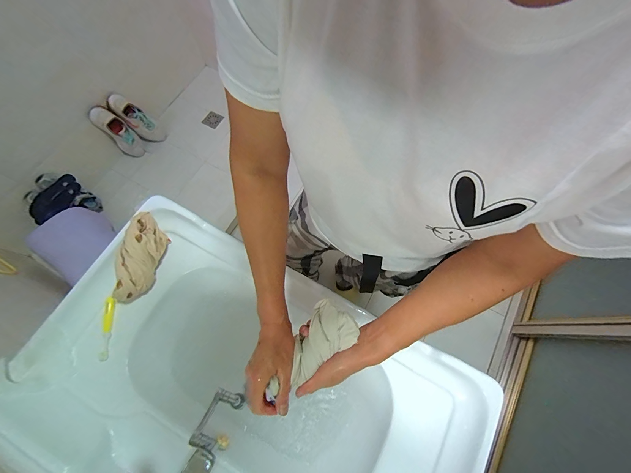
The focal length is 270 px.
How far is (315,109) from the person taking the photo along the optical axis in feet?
0.712

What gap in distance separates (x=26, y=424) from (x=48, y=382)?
6.5cm

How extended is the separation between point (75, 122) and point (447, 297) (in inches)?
66.14

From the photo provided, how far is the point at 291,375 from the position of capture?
0.393 metres

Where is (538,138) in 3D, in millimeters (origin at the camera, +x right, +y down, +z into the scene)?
(131, -58, 160)

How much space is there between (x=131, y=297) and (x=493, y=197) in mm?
631

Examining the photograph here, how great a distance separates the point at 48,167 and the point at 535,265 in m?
1.810

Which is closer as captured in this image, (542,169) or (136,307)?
(542,169)

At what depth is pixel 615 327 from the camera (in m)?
0.827

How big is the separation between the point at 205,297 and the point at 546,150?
0.662 meters

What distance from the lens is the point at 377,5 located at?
0.517 ft

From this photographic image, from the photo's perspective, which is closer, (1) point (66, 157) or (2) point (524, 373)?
(2) point (524, 373)

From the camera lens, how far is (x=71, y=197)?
131.6 centimetres

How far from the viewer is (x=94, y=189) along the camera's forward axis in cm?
140.3

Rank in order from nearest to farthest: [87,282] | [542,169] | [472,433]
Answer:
[542,169]
[472,433]
[87,282]

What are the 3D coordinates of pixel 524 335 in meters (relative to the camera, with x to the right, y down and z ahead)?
(0.914, 0.432, 1.191)

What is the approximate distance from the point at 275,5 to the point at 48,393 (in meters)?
0.723

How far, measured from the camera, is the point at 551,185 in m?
0.177

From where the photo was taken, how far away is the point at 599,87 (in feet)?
0.444

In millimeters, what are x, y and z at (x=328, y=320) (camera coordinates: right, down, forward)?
(19, 125, 405)

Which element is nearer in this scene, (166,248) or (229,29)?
(229,29)

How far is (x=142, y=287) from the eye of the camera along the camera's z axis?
54.7 cm

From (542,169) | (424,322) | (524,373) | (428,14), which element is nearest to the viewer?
(428,14)
